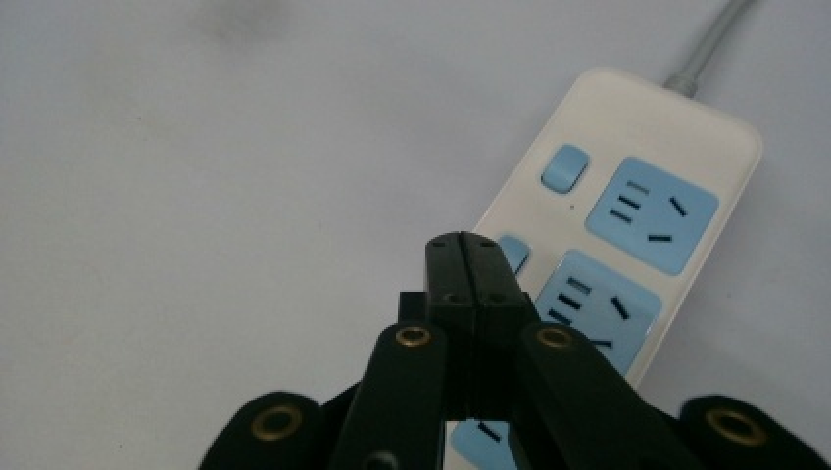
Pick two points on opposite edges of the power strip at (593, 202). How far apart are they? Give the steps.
Real size: about 6.8 cm
Edges: (520, 163), (702, 262)
Apparent size = sqrt((702 - 520)^2 + (262 - 163)^2) = 207 px
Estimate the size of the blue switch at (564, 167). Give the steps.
Real size: about 1.8 cm
Edges: (551, 189), (578, 148)
Apparent size = sqrt((578 - 551)^2 + (189 - 148)^2) = 49 px
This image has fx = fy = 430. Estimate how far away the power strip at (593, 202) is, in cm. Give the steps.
Depth = focal length * real size / apparent size = 430 * 6.8 / 207 = 14.1 cm
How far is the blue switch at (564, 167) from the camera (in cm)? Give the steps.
Depth = focal length * real size / apparent size = 430 * 1.8 / 49 = 15.8 cm
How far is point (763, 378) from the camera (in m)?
0.15
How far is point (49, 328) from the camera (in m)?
0.20
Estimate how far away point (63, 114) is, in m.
0.24
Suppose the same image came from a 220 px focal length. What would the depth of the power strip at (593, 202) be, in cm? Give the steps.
Depth = focal length * real size / apparent size = 220 * 6.8 / 207 = 7.2 cm
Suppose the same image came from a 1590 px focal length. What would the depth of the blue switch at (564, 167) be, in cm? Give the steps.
Depth = focal length * real size / apparent size = 1590 * 1.8 / 49 = 58.4 cm
